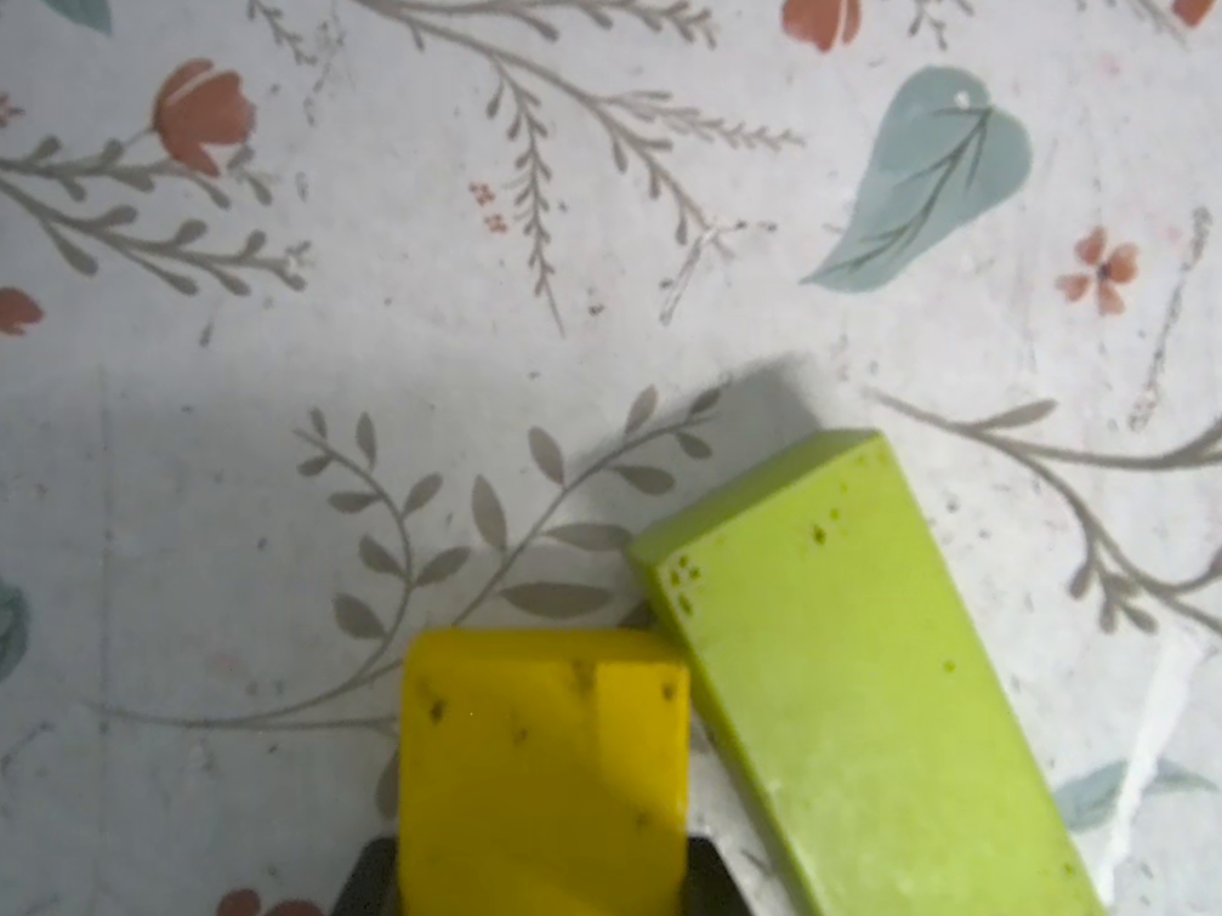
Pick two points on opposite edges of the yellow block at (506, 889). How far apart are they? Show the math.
Actual size ≈ 2.7 cm
Edges: (400, 888), (679, 891)
Size in pixels = √((679 - 400)² + (891 - 888)²) = 279 px
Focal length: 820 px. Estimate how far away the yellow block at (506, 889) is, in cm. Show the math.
Depth = focal length × actual size / size in pixels = 820 × 2.7 / 279 = 7.9 cm
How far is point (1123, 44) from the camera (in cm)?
10.7
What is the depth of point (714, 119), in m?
0.102
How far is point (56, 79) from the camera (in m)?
0.094
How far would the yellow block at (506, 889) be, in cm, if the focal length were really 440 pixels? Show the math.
Depth = focal length × actual size / size in pixels = 440 × 2.7 / 279 = 4.3 cm
